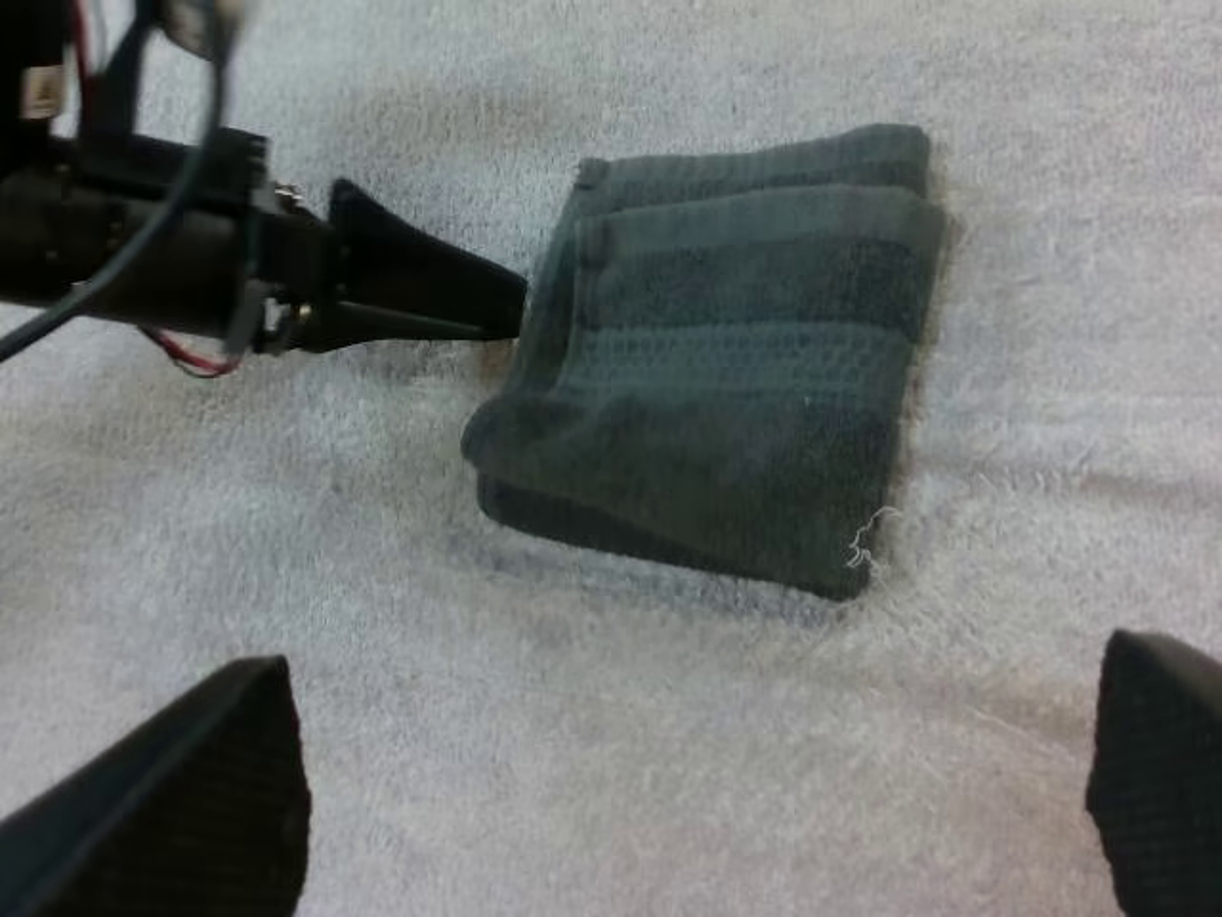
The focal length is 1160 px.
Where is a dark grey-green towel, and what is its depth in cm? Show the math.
Position in the image: (718, 405)
Opposite edges: (659, 537), (733, 195)
Size in pixels = sqrt((733 - 659)^2 + (537 - 195)^2) = 350 px
True size ≈ 13.2 cm
Depth = focal length * true size / size in pixels = 1160 * 13.2 / 350 = 43.7 cm
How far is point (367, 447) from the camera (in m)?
0.483
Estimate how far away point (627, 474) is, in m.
0.405
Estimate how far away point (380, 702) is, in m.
0.446
